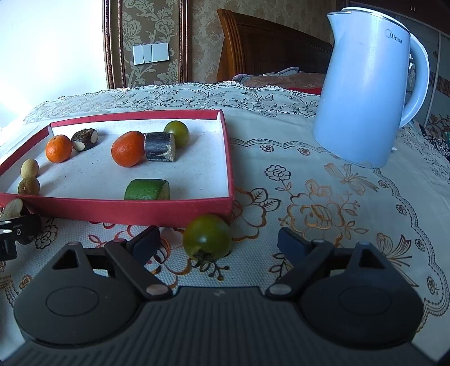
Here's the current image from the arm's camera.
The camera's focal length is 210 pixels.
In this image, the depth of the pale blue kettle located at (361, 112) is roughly 23 cm.
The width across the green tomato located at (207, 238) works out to 3 cm.
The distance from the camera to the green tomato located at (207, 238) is 13 cm.
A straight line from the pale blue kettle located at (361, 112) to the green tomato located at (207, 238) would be 26 cm long.
